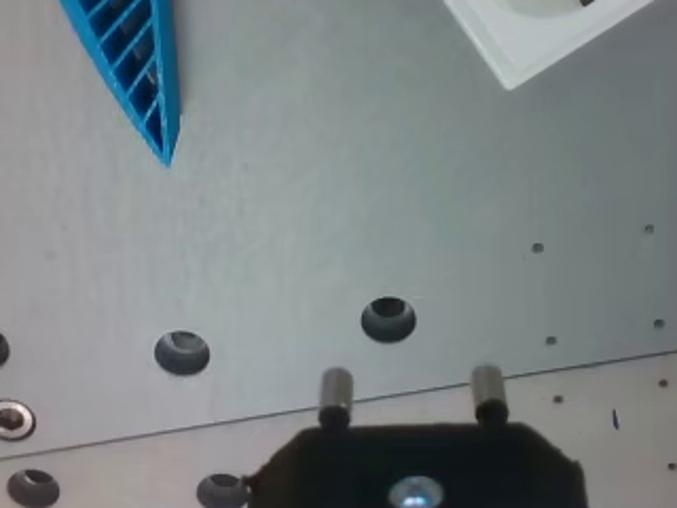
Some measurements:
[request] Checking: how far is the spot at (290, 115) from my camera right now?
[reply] 38.7 centimetres
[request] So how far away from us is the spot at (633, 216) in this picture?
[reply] 40.3 centimetres
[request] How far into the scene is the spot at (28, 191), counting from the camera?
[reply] 40.1 centimetres
